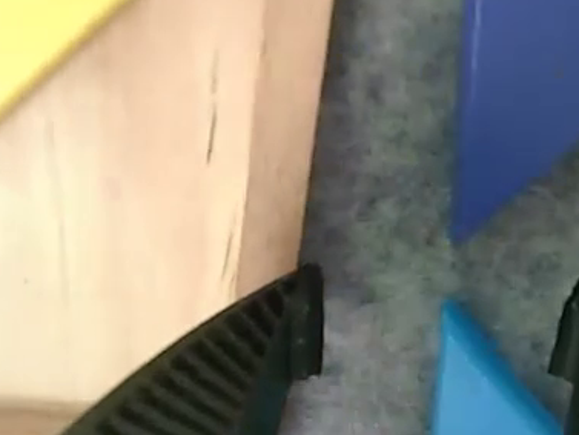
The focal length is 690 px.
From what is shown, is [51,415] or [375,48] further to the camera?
[51,415]

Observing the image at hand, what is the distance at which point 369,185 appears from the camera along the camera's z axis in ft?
0.404

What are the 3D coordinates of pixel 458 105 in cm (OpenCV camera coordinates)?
(2.9, -1.9, 11.4)

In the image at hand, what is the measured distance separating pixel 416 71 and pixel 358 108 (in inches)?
0.47

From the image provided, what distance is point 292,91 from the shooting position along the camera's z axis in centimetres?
11.7

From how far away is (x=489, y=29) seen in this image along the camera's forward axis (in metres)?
0.107

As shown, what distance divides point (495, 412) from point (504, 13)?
7.4cm

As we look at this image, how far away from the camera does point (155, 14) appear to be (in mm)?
120

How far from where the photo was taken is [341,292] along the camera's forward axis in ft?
0.431

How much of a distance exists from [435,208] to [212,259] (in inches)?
1.73

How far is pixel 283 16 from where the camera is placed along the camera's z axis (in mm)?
113

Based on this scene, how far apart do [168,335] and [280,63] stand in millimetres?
60

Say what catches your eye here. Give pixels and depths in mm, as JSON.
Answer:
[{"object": "tray", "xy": [289, 39], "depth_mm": 114}, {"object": "light blue triangle", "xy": [484, 415], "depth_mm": 132}]

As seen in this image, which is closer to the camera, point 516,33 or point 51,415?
point 516,33

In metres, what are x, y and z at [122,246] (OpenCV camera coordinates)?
(-0.032, 0.005, 0.137)

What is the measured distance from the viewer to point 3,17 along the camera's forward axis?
0.382 feet

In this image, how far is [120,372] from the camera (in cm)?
14.7
